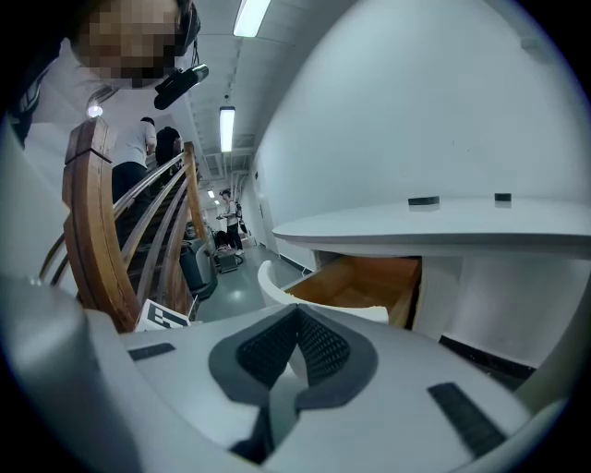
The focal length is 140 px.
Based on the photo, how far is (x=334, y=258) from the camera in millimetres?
387

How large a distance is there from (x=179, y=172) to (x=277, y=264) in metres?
1.992

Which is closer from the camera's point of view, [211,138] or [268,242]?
[211,138]

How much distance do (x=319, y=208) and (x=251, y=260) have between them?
2124 mm

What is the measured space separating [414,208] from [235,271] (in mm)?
2612

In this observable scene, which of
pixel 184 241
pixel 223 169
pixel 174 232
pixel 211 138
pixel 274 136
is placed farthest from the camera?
pixel 223 169

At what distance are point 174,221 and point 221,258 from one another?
3.566 ft

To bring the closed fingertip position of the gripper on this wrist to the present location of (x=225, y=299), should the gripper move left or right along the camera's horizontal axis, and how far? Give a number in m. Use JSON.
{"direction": "left", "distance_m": 0.826}

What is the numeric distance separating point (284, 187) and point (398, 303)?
1781 mm

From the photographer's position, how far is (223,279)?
79.61 inches

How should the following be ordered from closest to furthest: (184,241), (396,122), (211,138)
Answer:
(396,122) → (184,241) → (211,138)

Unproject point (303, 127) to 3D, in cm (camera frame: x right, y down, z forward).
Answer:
(5.1, -102.2, 110.1)

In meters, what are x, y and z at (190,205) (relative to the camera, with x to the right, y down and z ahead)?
(-1.688, -0.493, 1.856)

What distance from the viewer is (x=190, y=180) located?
1.808m

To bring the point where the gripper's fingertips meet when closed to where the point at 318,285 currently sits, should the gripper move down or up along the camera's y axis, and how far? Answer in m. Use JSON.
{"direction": "down", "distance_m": 0.072}

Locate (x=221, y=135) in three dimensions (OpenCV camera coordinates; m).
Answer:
(-1.224, -1.621, 1.772)

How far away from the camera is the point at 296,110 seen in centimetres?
110.2

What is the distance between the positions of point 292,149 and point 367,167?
977 millimetres

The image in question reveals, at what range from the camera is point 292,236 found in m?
0.207

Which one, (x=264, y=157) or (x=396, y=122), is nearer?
(x=396, y=122)

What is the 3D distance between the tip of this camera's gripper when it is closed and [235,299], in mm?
1628

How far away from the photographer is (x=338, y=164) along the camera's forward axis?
898 millimetres

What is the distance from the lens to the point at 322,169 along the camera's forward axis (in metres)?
1.056

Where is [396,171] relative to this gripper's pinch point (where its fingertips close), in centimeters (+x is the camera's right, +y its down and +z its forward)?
(49.2, -37.5, 45.8)

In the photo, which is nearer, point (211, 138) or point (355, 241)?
point (355, 241)

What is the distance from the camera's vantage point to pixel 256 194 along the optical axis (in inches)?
129.09

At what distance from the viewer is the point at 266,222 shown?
303.9cm
